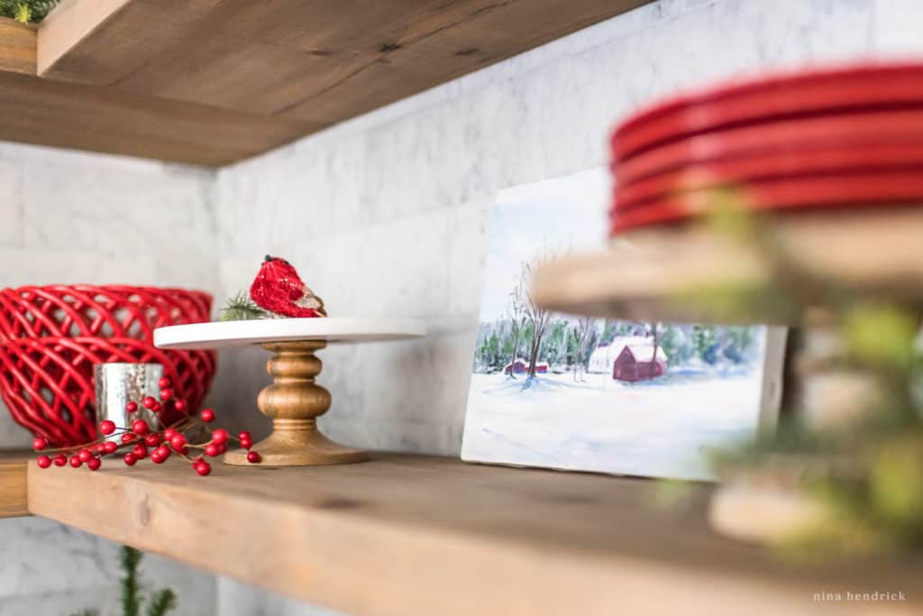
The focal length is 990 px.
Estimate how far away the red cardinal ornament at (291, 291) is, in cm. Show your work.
Endpoints: (250, 299), (321, 299)
Physical span ≈ 7.6 cm
Span in the image = 321 − 250 = 71 px
Distance = focal length × physical span / span in the image = 990 × 7.6 / 71 = 106.0 cm
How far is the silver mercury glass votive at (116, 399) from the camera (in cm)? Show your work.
Endpoints: (118, 362), (118, 441)
Physical span ≈ 9.6 cm
Span in the image = 441 − 362 = 79 px
Distance = focal length × physical span / span in the image = 990 × 9.6 / 79 = 120.3 cm
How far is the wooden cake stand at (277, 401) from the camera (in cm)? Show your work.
Endpoints: (153, 341), (425, 331)
Physical span ≈ 28.8 cm
Span in the image = √((425 − 153)² + (341 − 331)²) = 272 px
Distance = focal length × physical span / span in the image = 990 × 28.8 / 272 = 104.8 cm
